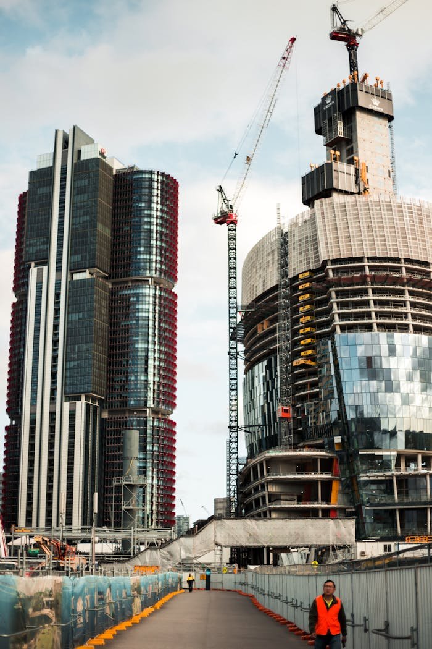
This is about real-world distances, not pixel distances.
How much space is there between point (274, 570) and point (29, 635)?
39592mm

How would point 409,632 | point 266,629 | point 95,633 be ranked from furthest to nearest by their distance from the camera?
point 266,629 → point 95,633 → point 409,632

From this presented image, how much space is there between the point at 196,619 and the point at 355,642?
69.6ft

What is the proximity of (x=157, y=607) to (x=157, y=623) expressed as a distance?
15.8 m

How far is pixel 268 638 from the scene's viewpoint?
34.7 m

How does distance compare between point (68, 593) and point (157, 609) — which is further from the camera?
point (157, 609)

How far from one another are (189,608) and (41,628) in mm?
36351

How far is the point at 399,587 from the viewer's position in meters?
21.2

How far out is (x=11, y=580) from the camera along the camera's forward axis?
1872cm

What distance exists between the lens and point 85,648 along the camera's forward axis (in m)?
28.2

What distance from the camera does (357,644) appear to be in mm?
26000

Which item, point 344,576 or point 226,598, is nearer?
point 344,576

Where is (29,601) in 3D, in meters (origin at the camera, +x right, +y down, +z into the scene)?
(-4.45, 6.63, 20.42)

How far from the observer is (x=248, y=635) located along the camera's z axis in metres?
36.2

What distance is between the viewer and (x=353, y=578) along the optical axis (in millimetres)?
26688

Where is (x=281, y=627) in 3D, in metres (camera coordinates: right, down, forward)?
(3.12, 14.38, 40.53)

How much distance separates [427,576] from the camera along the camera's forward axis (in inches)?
748

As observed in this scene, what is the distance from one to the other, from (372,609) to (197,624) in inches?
775

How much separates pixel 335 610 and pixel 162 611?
107ft

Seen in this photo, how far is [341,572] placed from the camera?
1150 inches

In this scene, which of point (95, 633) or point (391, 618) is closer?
point (391, 618)

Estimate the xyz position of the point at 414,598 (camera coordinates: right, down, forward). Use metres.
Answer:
(4.65, 6.40, 19.98)

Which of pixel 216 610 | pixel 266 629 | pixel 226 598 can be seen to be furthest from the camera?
pixel 226 598
